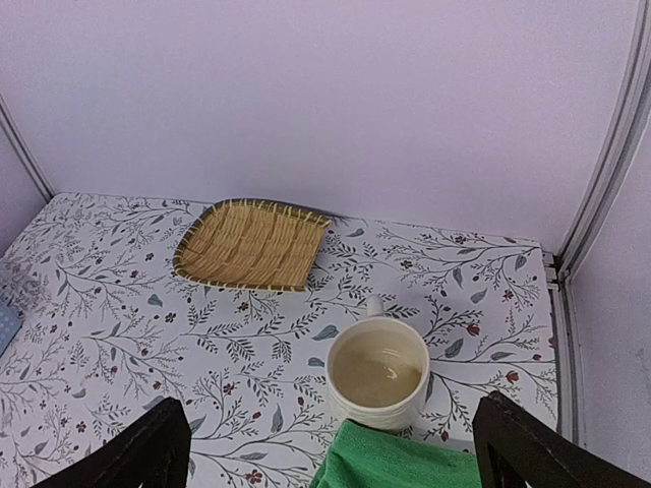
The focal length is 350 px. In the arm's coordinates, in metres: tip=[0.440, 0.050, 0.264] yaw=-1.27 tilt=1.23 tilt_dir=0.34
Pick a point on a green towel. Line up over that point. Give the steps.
Green towel: pixel (364, 456)
Where the gripper would land: (359, 486)
Offset right in the picture ~ 0.007 m
Offset up in the picture ~ 0.022 m
Picture right, in the arm's axes = (cos(yaw), sin(yaw)) = (cos(-1.27), sin(-1.27)) = (0.296, -0.955)
Picture up, in the arm's axes = (-sin(yaw), cos(yaw)) = (0.955, 0.296)
Move = offset right * picture right + offset up * picture up = 0.007 * (0.296, -0.955) + 0.022 * (0.955, 0.296) = (0.023, 0.000) m
Target = tip + move = (0.440, 0.050) + (0.023, 0.000) = (0.463, 0.050) m
Distance to move = sqrt(0.023**2 + 0.000**2) = 0.023 m
Lined up before moving (within 0.02 m)? 0.023 >= 0.02, so no
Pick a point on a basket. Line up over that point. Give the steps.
Basket: pixel (247, 243)
Where the gripper would land: (359, 486)
Offset right in the picture ~ -0.144 m
Offset up in the picture ~ 0.326 m
Picture right, in the arm's axes = (cos(yaw), sin(yaw)) = (cos(-1.27), sin(-1.27)) = (0.296, -0.955)
Picture up, in the arm's axes = (-sin(yaw), cos(yaw)) = (0.955, 0.296)
Move = offset right * picture right + offset up * picture up = -0.144 * (0.296, -0.955) + 0.326 * (0.955, 0.296) = (0.269, 0.234) m
Target = tip + move = (0.440, 0.050) + (0.269, 0.234) = (0.709, 0.284) m
Distance to move = sqrt(0.269**2 + 0.234**2) = 0.357 m
Lined up before moving (within 0.02 m)? 0.357 >= 0.02, so no
